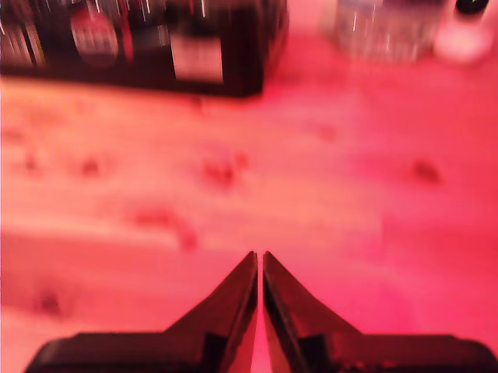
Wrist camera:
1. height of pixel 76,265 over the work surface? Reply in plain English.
Relative to the work surface, the height of pixel 76,265 is 0.0 cm.
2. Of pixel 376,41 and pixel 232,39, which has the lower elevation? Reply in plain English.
Of pixel 376,41 and pixel 232,39, pixel 376,41 is lower.
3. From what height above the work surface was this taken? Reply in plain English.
The lens's height over the work surface is 21.7 cm.
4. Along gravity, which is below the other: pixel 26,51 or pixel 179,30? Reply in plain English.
The one that's lower is pixel 26,51.
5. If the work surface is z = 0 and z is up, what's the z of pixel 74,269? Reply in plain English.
Measured up from the work surface, pixel 74,269 is at 0.0 cm.
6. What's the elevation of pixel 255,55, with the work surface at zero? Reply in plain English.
Measured up from the work surface, pixel 255,55 is at 5.4 cm.
